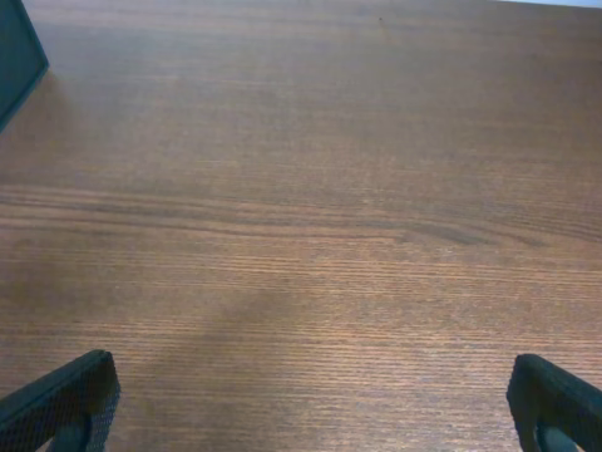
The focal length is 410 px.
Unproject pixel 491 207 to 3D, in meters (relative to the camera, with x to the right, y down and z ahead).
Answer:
(0.141, -0.014, 0.298)

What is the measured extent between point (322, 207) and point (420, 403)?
0.459ft

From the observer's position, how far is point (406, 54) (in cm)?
43.8

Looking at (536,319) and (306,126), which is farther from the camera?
(306,126)

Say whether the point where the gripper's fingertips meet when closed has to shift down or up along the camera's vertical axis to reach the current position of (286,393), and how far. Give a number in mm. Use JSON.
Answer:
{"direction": "down", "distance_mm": 50}

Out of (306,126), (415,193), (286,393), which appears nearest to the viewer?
(286,393)

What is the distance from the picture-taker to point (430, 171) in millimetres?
319

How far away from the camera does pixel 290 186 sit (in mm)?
300

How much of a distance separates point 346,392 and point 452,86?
1.064 ft

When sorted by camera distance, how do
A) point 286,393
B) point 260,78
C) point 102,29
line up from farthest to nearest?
point 102,29 > point 260,78 > point 286,393

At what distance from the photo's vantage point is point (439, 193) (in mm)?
303

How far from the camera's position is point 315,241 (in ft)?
0.882

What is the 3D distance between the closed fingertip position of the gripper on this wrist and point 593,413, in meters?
0.055

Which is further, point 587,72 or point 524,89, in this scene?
point 587,72

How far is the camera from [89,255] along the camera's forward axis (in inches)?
9.91

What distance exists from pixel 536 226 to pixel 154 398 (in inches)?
10.66

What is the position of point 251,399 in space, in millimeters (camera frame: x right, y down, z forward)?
(-25, 87, 204)

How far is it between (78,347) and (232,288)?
85 mm

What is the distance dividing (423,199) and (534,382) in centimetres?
22.6

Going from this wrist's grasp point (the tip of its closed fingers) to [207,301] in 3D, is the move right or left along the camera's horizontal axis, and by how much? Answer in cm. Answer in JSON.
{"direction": "left", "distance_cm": 5.6}

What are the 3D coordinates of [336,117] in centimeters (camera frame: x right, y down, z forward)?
(3.2, -9.5, 35.6)

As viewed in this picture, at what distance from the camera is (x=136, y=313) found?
0.229 m

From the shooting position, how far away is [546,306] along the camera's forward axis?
0.246 meters

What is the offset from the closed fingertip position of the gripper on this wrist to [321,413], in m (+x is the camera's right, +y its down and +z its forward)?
(0.008, 0.058, 0.106)

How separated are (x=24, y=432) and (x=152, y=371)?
15.1 cm

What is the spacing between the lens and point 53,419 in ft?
0.244
